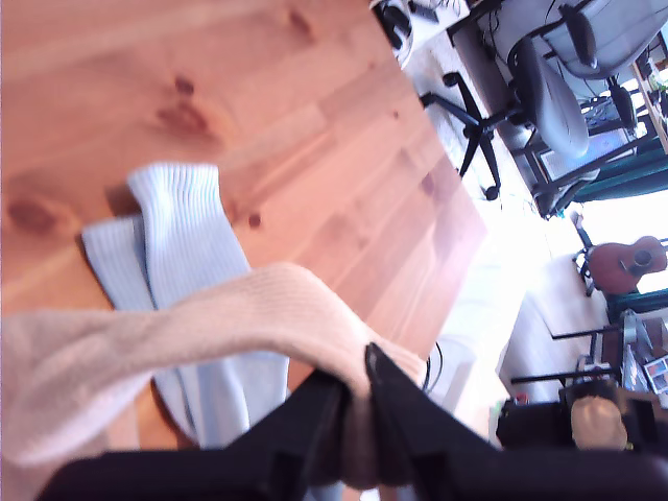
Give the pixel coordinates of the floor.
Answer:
(475, 303)

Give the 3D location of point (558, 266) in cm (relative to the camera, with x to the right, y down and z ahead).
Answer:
(132.2, 6.3, 288.0)

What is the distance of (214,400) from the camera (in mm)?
275

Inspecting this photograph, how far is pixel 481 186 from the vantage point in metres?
2.403

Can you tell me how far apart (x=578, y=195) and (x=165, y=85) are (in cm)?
322.7

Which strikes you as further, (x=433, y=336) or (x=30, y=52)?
(x=433, y=336)

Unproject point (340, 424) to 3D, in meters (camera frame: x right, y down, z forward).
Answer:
(0.000, 0.038, 0.107)

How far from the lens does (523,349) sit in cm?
221.1

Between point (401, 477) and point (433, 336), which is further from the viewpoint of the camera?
point (433, 336)

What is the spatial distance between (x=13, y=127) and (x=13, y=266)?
79 millimetres

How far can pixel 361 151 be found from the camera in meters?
0.493

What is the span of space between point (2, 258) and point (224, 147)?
17.1cm

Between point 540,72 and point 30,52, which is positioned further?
point 540,72

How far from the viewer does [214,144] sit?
1.172 ft

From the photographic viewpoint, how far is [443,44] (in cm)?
264.8

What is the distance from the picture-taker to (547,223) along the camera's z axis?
294.8 cm

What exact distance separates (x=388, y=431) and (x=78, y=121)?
28.3cm

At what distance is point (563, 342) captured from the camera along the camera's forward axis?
2567mm
